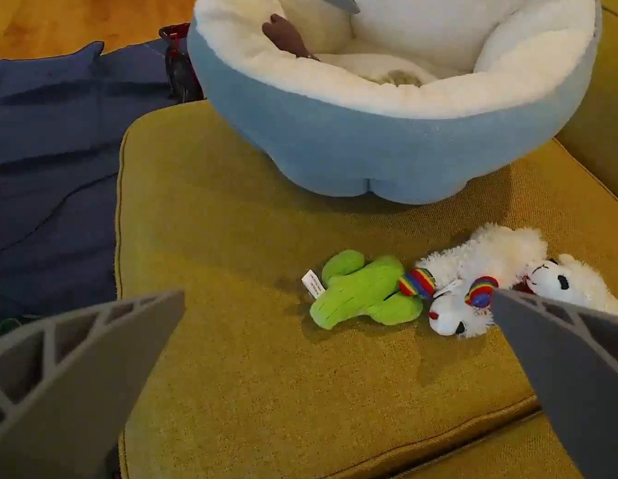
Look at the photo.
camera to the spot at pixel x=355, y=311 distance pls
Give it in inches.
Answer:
about 17 in
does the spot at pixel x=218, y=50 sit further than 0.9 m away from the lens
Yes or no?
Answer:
no
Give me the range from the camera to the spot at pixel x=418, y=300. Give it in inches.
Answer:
about 17 in
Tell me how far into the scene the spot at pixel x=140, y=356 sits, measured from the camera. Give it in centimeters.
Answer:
about 9 cm
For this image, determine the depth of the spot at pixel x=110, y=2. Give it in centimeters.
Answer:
about 254 cm
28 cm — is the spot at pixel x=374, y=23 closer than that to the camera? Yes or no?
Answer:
no
